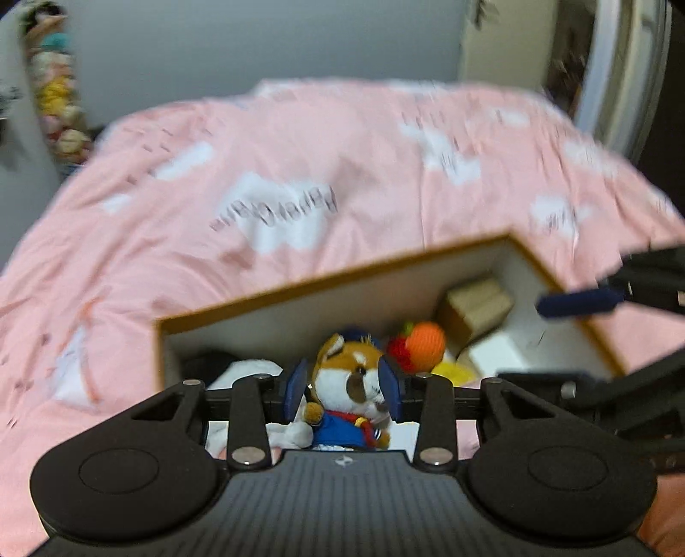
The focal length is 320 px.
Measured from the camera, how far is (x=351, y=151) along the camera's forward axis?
409 millimetres

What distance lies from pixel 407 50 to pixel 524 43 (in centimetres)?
89.2

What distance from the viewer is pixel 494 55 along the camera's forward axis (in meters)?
1.51

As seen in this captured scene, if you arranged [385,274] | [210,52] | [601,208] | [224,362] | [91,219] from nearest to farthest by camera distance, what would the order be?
[224,362] → [385,274] → [91,219] → [601,208] → [210,52]

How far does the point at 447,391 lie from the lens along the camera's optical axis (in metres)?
0.09

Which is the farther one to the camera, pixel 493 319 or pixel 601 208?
pixel 601 208

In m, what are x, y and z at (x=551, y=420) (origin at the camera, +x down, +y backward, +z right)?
(0.033, -0.061, 0.052)

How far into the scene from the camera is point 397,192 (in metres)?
0.40

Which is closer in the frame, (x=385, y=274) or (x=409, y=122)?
(x=385, y=274)

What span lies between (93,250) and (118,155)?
306mm

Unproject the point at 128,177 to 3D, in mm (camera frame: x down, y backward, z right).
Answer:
(-196, -453, -381)

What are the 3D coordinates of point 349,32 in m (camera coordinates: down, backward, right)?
(-1.450, -1.399, 0.041)

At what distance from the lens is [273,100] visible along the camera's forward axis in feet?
2.40

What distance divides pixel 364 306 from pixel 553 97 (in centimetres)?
486.3

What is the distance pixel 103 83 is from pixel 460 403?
2120 mm

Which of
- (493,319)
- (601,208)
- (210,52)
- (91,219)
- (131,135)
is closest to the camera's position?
(493,319)

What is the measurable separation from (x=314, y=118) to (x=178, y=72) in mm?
1536

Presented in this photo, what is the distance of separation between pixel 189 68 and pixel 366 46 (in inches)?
40.24

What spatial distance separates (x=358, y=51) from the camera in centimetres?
149.7

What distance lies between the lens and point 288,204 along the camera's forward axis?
39.0 cm

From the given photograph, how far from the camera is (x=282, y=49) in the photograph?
1.39 meters

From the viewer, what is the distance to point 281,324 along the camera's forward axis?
0.23m

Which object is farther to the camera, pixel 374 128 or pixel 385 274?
pixel 374 128
